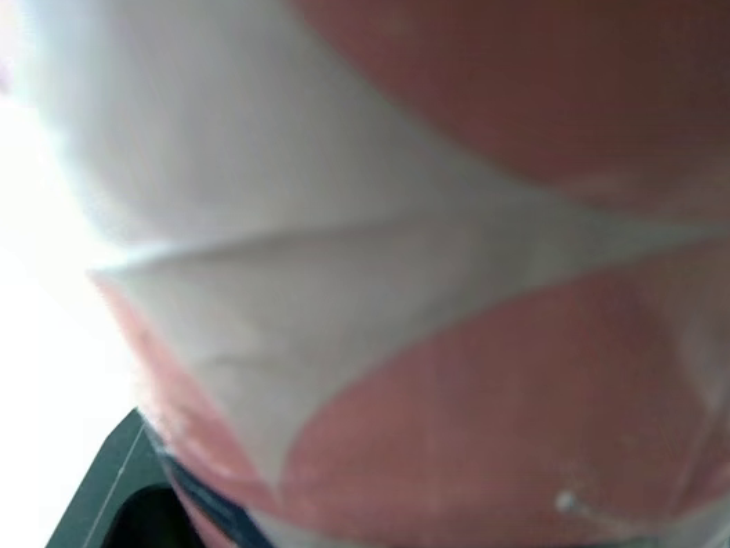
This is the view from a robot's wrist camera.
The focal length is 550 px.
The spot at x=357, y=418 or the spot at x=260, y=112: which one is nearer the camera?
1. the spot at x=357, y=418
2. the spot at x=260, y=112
2.
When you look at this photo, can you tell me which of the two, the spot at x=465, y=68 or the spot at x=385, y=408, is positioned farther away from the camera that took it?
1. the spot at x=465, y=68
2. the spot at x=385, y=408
2.
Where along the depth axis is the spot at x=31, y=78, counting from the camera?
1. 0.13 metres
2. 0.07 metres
2.
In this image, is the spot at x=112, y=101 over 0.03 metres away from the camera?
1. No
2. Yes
2.
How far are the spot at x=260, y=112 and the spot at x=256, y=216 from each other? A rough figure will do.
0.01 metres
